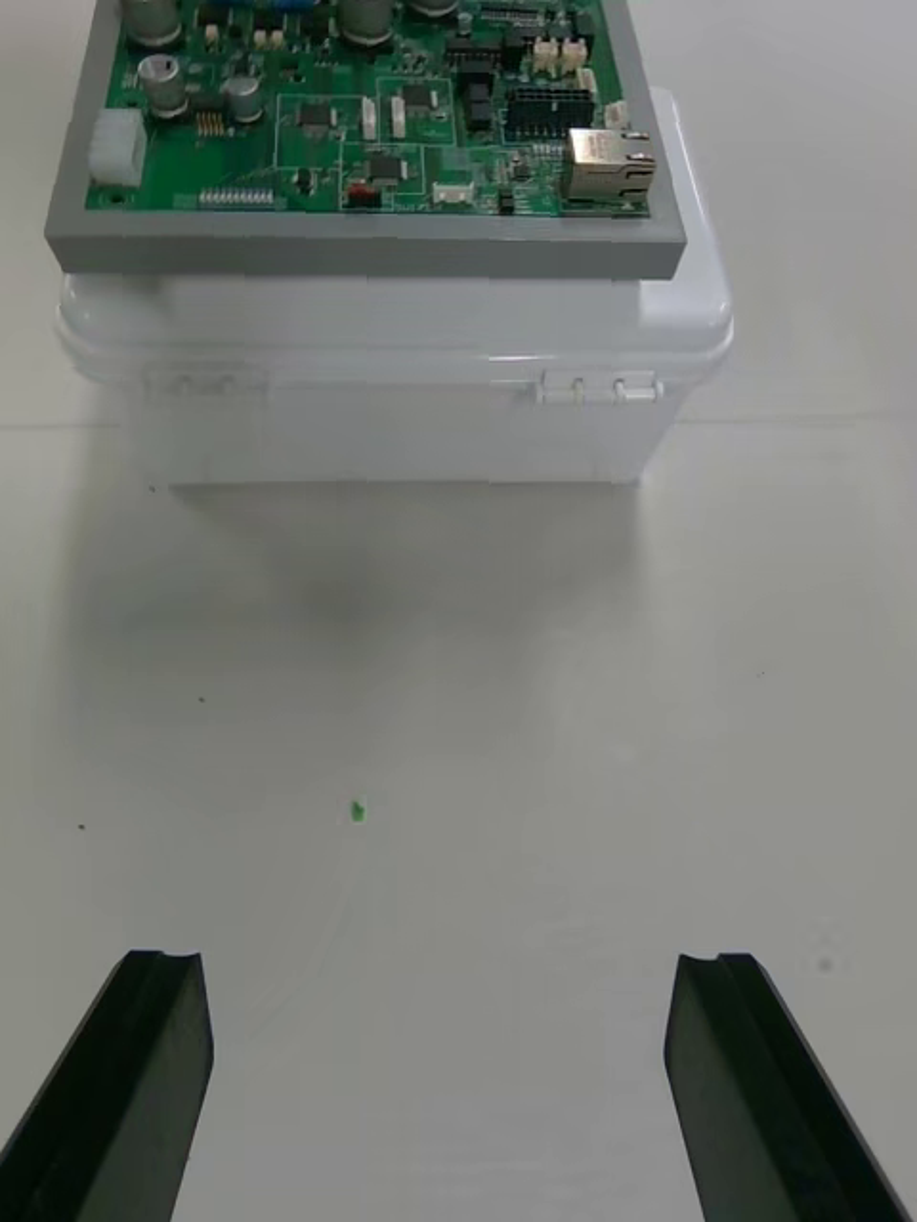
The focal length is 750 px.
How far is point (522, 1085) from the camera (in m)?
0.275
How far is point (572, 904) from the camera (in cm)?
30.3
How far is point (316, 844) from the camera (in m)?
0.305
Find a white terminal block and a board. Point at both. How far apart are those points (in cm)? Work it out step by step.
White terminal block: at (119, 146), depth ≈ 21.9 cm
Board: at (310, 138), depth ≈ 23.7 cm
Gap in the image plane ≈ 5.5 cm
Depth gap = 23.7 - 21.9 = 1.8 cm
Distance = √(gap in the image plane² + depth gap²) = √(5.5² + 1.8²) = 5.8 cm
